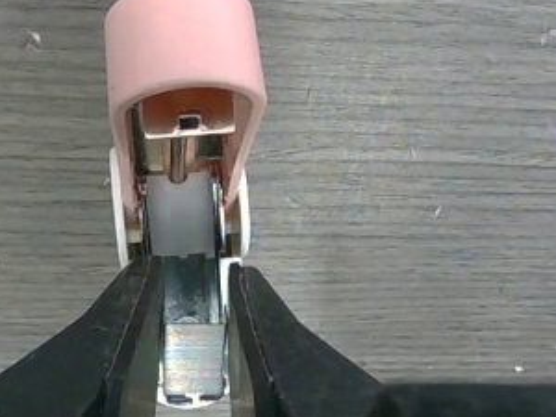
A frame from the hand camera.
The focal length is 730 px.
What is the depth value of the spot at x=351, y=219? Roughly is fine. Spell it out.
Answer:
Eighteen centimetres
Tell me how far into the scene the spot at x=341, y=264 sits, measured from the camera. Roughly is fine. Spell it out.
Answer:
Eighteen centimetres
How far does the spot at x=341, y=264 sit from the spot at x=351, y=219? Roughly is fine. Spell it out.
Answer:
One centimetre
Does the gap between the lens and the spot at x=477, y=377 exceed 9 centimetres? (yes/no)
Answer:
Yes
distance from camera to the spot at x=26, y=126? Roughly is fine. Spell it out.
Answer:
Sixteen centimetres
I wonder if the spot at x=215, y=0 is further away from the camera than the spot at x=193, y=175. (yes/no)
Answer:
No
